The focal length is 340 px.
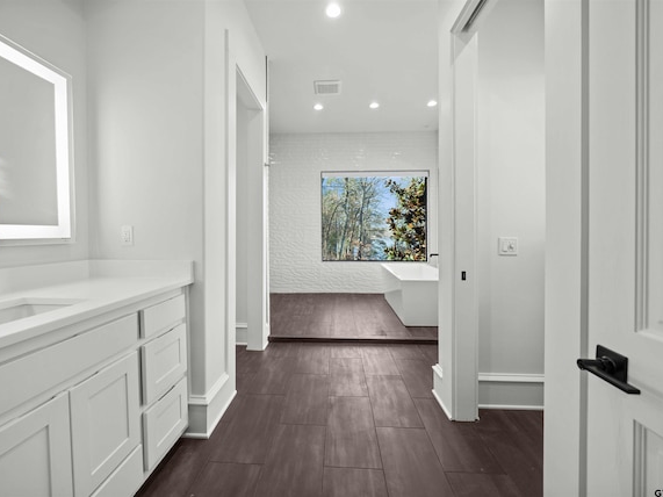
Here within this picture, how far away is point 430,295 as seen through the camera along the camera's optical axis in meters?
4.09

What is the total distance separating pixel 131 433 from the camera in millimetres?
1376

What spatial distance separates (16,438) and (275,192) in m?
5.67

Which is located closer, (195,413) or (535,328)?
(195,413)

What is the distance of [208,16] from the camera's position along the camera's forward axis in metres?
1.90

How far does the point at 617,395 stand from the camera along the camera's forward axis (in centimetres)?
76

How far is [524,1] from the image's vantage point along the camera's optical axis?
89.0 inches

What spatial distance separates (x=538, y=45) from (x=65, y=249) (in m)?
3.17

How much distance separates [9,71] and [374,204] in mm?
5677

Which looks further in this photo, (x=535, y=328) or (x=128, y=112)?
(x=535, y=328)

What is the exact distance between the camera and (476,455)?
1.78 m

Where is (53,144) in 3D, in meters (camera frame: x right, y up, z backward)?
(-1.45, 0.54, -1.71)

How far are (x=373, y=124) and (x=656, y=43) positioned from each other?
5516 millimetres

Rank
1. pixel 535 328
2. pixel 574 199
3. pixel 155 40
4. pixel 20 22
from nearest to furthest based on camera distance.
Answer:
pixel 574 199
pixel 20 22
pixel 155 40
pixel 535 328

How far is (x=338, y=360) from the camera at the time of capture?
10.2ft

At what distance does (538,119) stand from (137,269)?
2684mm

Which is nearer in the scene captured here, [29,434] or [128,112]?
[29,434]

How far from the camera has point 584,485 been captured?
0.87 meters

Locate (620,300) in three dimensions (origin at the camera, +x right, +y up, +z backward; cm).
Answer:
(62, -11, -75)

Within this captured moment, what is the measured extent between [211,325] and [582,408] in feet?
5.83

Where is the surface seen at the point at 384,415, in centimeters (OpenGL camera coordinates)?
(34, -107, -217)

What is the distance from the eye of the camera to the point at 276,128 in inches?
233

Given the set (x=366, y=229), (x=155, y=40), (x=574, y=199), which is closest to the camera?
(x=574, y=199)
